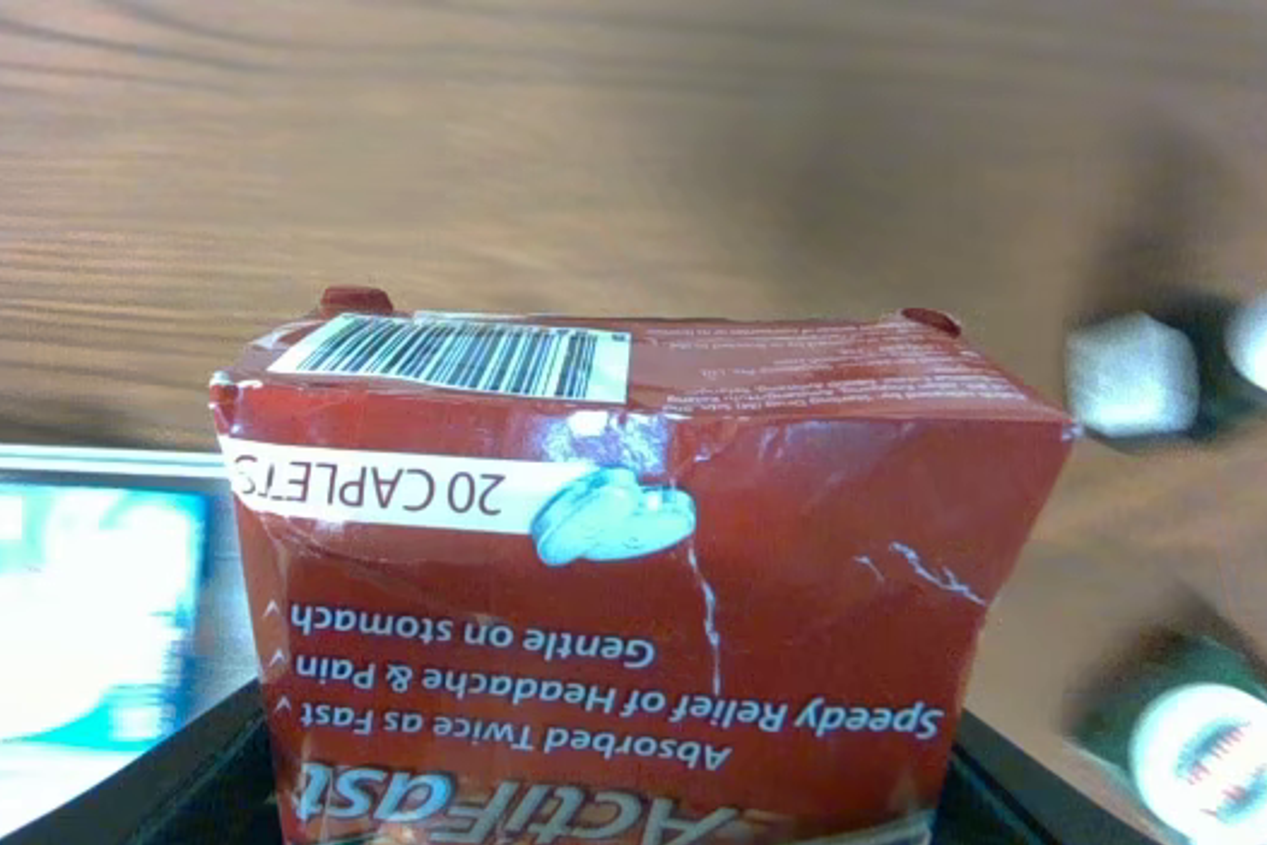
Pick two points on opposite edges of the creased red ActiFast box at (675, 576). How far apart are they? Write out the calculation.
Actual size ≈ 6.2 cm
Edge pixels: (246, 576), (1005, 576)
Size in pixels = 1005 - 246 = 759 px
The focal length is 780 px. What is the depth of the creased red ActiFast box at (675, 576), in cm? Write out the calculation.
Distance from the camera = focal length * actual size / size in pixels = 780 * 6.2 / 759 = 6.4 cm
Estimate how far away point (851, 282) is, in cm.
32.7
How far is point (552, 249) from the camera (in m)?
0.337
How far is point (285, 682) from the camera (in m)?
0.068
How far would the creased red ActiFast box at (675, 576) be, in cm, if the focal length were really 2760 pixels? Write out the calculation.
Distance from the camera = focal length * actual size / size in pixels = 2760 * 6.2 / 759 = 22.5 cm
